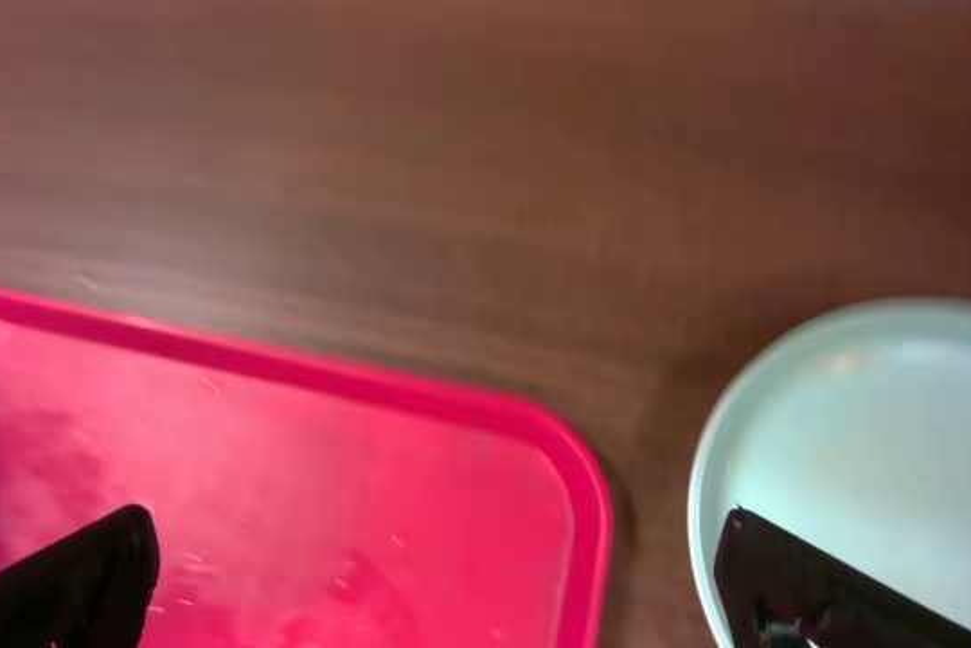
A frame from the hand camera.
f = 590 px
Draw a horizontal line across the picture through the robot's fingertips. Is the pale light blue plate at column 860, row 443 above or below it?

above

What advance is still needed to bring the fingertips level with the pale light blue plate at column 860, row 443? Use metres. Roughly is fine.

0.13 m

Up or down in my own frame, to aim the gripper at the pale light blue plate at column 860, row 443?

down

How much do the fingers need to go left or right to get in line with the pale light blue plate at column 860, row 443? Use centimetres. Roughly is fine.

17 cm to the right

